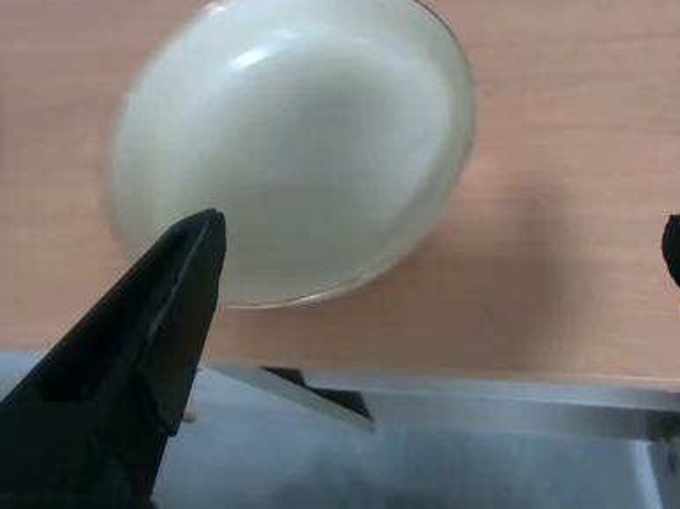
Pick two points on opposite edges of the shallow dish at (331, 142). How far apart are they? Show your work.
True size: about 14.4 cm
Endpoints: (111, 142), (471, 142)
Apparent size = 471 - 111 = 360 px
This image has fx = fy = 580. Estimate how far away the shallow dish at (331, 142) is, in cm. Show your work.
Distance from the camera = focal length * true size / apparent size = 580 * 14.4 / 360 = 23.2 cm
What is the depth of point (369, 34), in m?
0.250
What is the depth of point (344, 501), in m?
0.954
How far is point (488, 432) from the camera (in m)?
0.949
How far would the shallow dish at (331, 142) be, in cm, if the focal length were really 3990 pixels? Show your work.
Distance from the camera = focal length * true size / apparent size = 3990 * 14.4 / 360 = 159.6 cm
